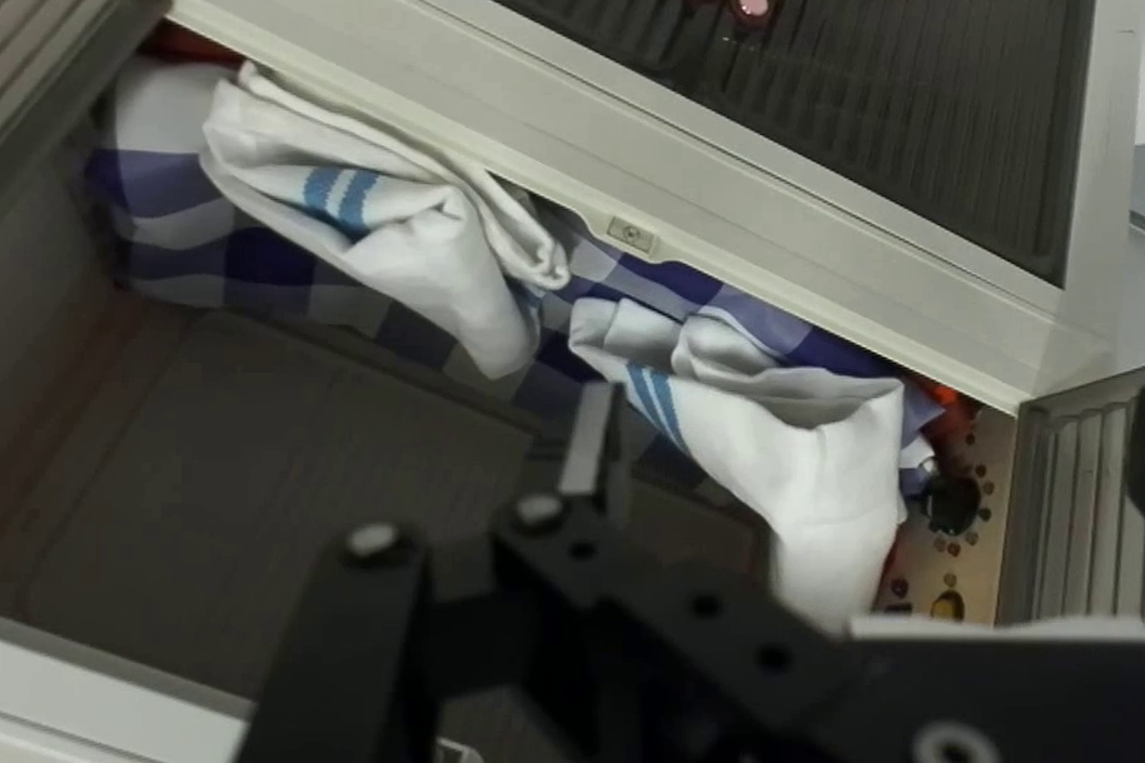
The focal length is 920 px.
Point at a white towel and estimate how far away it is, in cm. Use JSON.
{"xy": [404, 217], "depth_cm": 34.3}
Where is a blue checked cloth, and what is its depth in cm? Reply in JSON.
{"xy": [198, 254], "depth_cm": 43.7}
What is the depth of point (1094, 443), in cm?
35.8
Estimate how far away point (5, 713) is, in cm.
31.7
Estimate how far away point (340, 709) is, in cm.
8.1
